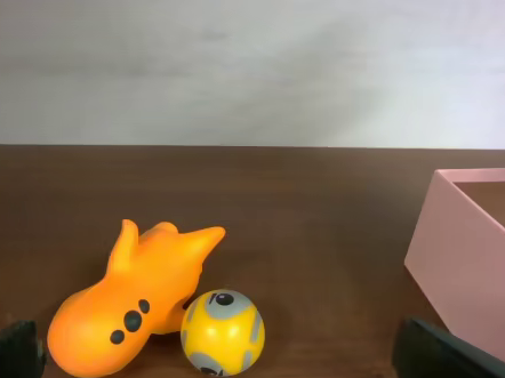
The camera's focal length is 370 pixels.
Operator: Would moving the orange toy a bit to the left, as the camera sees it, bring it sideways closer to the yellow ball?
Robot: No.
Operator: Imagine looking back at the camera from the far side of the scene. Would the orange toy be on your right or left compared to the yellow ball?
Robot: Right.
